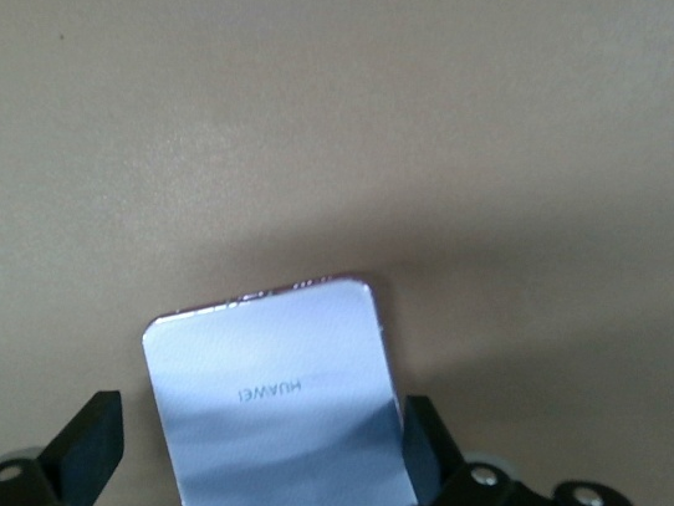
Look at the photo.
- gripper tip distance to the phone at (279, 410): 13 mm
